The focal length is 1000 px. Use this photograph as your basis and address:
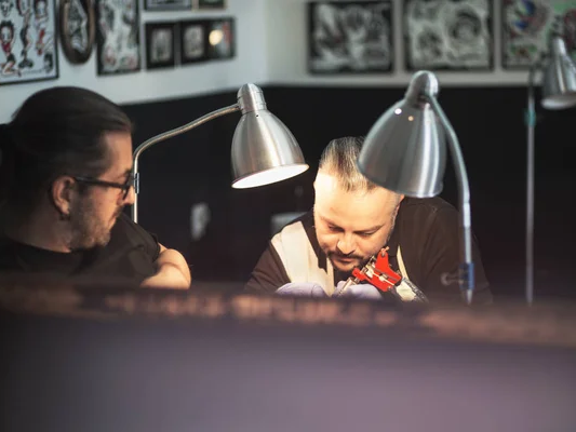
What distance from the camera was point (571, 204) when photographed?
5265mm

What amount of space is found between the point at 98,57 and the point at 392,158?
6.69 ft

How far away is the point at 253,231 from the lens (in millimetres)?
3789

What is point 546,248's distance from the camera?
17.1 ft

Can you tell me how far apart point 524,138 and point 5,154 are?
3438 mm

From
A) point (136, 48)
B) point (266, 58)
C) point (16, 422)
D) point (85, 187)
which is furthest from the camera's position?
point (266, 58)

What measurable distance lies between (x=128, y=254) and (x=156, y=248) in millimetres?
131

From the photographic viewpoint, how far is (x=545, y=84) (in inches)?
176

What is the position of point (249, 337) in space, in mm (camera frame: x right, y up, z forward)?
(-37, -117, 965)

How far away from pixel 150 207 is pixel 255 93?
85 cm

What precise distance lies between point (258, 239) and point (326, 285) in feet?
2.19

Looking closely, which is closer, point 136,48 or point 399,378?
point 399,378

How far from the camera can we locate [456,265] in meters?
2.40

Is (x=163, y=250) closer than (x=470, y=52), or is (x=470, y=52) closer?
(x=163, y=250)

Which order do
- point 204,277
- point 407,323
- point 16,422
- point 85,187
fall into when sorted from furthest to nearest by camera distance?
1. point 204,277
2. point 85,187
3. point 16,422
4. point 407,323

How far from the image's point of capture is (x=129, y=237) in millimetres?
2530

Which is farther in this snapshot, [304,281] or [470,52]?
[470,52]

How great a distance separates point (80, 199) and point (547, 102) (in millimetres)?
2958

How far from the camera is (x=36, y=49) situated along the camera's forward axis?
318 cm

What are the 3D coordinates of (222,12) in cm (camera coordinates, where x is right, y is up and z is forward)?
(-29, 88, 434)

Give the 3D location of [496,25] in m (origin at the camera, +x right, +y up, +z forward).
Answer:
(1.11, 1.02, 5.33)

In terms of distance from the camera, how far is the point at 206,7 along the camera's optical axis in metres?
4.36

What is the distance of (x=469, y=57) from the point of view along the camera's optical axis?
5.36 m
